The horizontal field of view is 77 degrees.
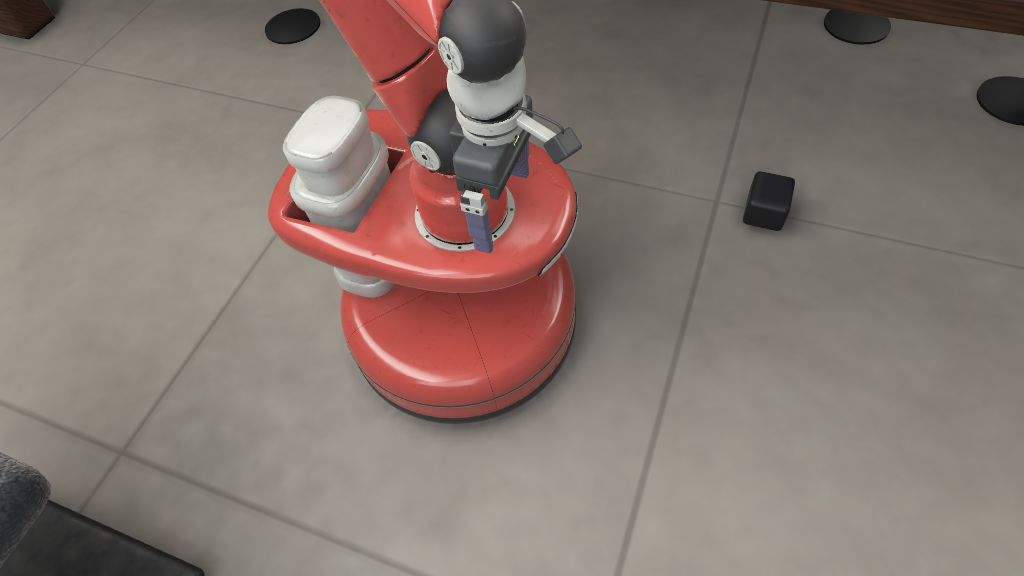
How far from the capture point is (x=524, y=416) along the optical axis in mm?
1274

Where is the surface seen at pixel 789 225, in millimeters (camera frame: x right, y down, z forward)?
(643, -145, 1482)

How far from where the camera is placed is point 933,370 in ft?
4.137

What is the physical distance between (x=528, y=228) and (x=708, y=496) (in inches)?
23.34

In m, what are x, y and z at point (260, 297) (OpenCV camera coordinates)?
(-0.584, 0.022, 1.486)

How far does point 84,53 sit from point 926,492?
2.586 meters

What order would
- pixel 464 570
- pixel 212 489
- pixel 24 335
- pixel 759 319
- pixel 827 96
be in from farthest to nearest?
pixel 827 96, pixel 24 335, pixel 759 319, pixel 212 489, pixel 464 570

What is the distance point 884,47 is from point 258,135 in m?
1.774

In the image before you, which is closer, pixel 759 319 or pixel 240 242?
pixel 759 319

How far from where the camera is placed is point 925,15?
155.3cm

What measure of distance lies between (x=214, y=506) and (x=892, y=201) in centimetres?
160.9

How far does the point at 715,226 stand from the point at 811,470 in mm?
582

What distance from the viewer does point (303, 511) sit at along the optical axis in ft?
3.950

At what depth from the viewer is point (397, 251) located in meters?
1.026

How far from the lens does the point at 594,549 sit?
1127 mm

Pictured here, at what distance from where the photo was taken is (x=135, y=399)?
4.474 ft

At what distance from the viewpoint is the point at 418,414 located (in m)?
1.244

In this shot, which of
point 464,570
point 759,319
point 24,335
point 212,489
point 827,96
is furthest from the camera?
point 827,96

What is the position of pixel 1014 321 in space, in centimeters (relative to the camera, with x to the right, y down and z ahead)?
(102.5, 6.8, 130.5)

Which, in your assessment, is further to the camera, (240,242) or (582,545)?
(240,242)

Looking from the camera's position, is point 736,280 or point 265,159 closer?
point 736,280

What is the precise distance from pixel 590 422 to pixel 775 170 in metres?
0.809

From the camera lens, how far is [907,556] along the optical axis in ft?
3.552
